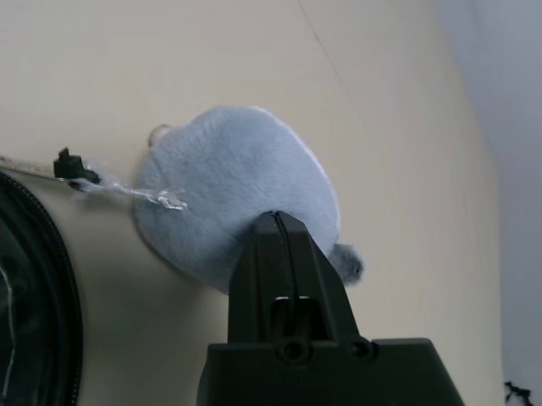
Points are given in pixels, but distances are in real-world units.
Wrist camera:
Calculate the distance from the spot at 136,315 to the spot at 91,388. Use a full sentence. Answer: From the spot at 136,315 to the spot at 91,388 it is 3.0 cm.
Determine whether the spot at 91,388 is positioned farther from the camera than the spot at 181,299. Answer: no
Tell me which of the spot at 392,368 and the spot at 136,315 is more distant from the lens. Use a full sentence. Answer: Ranking the spot at 392,368 and the spot at 136,315 by depth, the farther comes out as the spot at 136,315.
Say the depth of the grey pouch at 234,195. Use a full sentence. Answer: The depth of the grey pouch at 234,195 is 13.0 cm.
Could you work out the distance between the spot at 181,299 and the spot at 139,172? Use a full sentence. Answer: Measured point to point, the spot at 181,299 and the spot at 139,172 are 6.2 cm apart.
